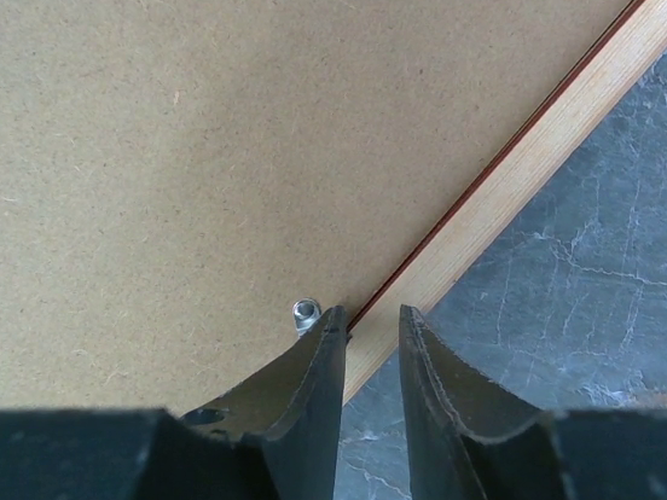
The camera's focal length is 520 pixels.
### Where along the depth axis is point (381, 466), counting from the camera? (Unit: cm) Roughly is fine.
18 centimeters

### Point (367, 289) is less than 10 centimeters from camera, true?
nope

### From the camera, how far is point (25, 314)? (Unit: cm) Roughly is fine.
16 centimeters

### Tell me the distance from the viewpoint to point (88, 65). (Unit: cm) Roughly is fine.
15 centimeters

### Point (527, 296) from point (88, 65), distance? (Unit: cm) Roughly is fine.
15 centimeters

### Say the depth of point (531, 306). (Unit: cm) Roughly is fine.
17 centimeters

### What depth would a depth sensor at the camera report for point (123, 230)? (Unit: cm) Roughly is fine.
16 centimeters

